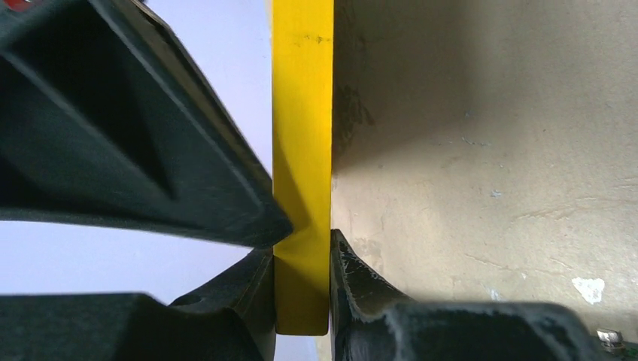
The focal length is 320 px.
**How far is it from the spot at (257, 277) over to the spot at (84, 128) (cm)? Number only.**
5.9

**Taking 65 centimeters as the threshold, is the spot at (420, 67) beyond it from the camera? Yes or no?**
No.

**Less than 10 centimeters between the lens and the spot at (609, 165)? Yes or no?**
No.

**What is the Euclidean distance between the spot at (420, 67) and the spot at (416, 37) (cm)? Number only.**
3.1

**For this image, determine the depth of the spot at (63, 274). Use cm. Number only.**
54.9

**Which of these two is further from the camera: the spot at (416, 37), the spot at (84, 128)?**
spot at (416, 37)

